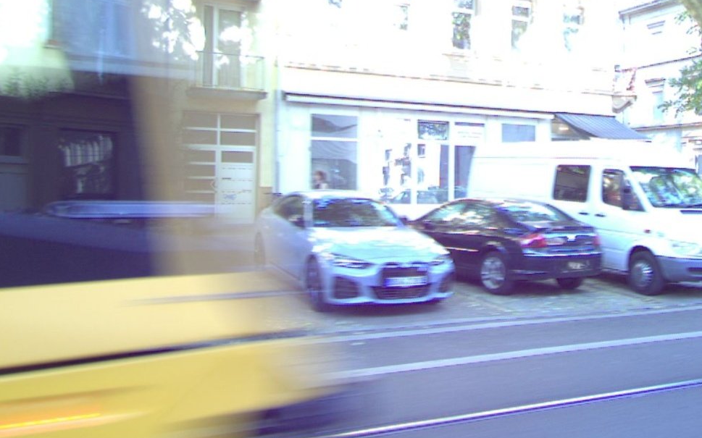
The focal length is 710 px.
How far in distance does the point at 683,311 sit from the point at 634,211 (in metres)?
2.46

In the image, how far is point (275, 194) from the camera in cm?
230

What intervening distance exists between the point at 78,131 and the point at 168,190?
272mm

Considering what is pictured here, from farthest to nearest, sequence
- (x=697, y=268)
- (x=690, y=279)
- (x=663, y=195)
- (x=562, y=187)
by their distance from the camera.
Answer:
(x=562, y=187) → (x=663, y=195) → (x=690, y=279) → (x=697, y=268)

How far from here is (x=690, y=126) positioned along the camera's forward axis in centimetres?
3899

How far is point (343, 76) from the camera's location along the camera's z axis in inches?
99.5

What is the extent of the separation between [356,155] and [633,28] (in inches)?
1797

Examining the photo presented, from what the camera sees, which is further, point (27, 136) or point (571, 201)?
point (571, 201)

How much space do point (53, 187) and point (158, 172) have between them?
10.6 inches

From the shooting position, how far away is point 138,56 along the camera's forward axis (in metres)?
2.03

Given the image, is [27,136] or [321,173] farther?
[321,173]

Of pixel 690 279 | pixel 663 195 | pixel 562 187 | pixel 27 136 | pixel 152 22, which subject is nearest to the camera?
pixel 27 136

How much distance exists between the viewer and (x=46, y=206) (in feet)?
6.28

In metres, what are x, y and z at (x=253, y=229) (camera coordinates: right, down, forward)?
(-0.29, 0.03, 2.17)

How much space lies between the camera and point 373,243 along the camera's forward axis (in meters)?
2.35

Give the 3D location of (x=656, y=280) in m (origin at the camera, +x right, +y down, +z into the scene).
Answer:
(4.84, 0.94, 10.98)

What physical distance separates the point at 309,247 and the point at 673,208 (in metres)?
10.1

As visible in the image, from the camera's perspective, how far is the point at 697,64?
32116mm

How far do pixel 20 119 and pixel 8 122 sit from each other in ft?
0.80

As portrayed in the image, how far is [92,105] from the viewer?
2.04m

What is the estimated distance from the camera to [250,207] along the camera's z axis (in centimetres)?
226

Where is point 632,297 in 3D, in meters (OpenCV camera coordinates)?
(4.28, 1.14, 10.62)
